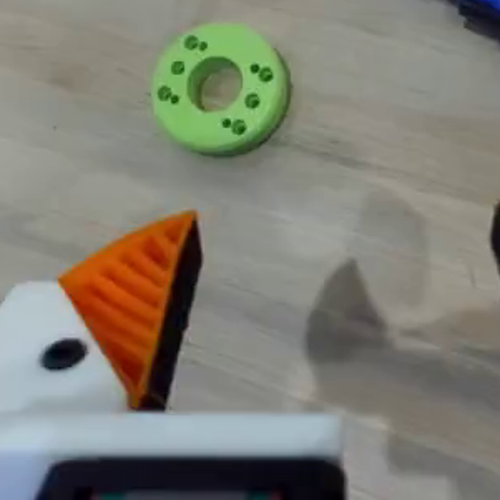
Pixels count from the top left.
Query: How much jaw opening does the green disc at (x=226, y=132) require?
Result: 9.1 cm
